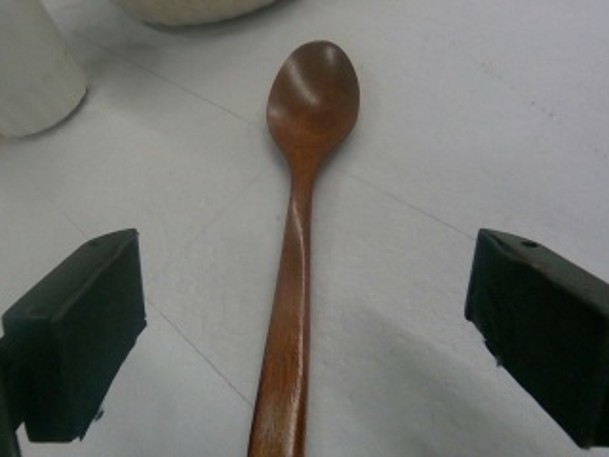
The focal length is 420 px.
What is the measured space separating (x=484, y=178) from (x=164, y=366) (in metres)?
0.140

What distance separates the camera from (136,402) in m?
0.137

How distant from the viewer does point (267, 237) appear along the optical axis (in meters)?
0.166

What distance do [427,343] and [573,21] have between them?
7.10 inches

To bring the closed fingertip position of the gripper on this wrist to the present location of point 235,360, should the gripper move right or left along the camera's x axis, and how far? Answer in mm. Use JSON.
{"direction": "left", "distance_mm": 23}

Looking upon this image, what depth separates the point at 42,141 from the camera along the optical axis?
217 mm

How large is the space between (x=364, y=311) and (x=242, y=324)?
0.043 metres

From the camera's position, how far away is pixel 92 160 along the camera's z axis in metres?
0.204

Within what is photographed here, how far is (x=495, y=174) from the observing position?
16.8 centimetres

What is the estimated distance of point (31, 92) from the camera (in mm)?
199

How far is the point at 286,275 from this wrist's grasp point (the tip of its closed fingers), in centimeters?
3.7

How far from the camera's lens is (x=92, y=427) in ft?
0.439

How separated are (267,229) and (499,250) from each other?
0.321 feet

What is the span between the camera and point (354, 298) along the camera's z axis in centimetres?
14.7

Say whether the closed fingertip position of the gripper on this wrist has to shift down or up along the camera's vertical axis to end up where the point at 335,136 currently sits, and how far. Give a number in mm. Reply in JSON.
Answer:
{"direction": "up", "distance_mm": 46}

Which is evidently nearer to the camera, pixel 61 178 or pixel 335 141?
pixel 335 141

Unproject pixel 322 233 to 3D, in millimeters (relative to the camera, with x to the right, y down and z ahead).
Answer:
(7, 2, 163)

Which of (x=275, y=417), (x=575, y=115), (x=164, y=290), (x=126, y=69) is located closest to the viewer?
(x=275, y=417)

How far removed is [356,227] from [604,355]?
102 mm

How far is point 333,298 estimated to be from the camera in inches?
5.84

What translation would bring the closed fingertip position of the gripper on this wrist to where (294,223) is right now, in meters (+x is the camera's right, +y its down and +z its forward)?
(-0.003, -0.008, 0.046)

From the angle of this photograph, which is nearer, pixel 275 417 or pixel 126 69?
pixel 275 417

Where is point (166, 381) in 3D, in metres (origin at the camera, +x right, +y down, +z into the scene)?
(-0.048, 0.053, 0.139)

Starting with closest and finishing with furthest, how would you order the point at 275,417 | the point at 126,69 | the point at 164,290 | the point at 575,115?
the point at 275,417
the point at 164,290
the point at 575,115
the point at 126,69

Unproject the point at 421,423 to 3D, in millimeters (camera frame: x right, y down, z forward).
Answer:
(34, 57, 124)

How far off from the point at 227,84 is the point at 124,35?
0.343 ft
